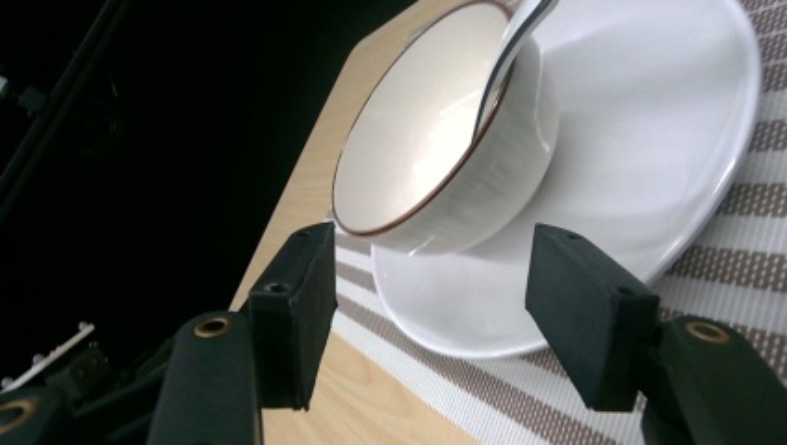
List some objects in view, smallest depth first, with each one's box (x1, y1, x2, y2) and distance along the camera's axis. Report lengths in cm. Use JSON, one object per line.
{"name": "striped placemat", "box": [332, 0, 787, 443], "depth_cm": 12.1}
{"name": "white plate", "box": [371, 0, 761, 358], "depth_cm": 15.8}
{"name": "white bowl", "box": [332, 2, 559, 254], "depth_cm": 22.4}

